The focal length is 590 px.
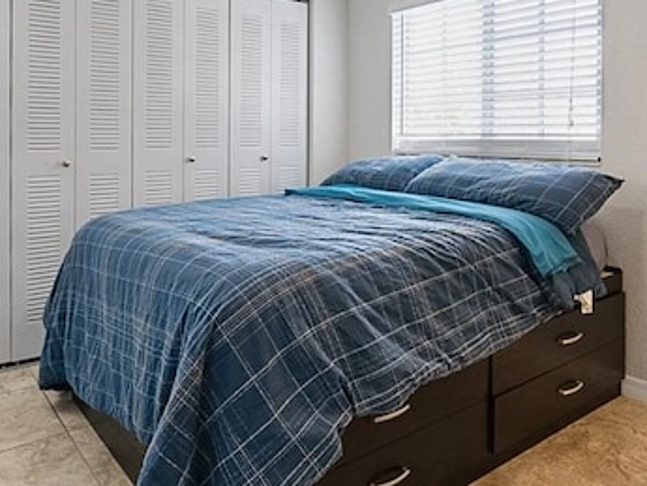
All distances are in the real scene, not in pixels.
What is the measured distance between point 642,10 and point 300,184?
227cm

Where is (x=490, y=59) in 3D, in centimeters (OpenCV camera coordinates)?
(92, -102, 320)

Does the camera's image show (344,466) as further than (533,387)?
No

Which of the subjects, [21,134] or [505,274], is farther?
[21,134]

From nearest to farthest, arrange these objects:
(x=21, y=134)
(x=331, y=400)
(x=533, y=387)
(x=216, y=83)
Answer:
1. (x=331, y=400)
2. (x=533, y=387)
3. (x=21, y=134)
4. (x=216, y=83)

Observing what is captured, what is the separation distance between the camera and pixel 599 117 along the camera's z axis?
277cm

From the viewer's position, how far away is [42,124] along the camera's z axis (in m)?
2.90

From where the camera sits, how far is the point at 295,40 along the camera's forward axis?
3844mm

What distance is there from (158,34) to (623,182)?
99.4 inches

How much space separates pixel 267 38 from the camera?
3.70 meters

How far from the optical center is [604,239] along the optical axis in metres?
2.77

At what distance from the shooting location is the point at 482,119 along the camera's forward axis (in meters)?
3.28

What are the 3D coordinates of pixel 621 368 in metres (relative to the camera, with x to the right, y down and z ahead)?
(1.35, 0.56, 2.79)

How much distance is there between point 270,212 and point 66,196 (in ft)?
4.06

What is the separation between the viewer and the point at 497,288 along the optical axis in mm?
2070

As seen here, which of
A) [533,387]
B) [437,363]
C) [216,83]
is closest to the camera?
[437,363]

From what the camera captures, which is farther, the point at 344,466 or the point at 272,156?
the point at 272,156

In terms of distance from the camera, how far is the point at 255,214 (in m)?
2.48

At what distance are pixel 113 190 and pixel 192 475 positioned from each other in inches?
83.6

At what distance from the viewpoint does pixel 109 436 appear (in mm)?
2121

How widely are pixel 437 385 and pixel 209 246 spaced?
82cm

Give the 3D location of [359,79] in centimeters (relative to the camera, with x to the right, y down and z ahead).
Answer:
(25, -115, 403)

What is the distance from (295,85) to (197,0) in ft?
2.87
